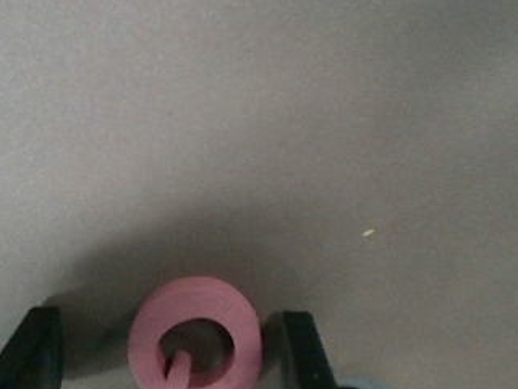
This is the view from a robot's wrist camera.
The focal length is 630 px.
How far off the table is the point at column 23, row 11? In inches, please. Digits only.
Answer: 0.0
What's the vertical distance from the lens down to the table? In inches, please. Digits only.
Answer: 5.8
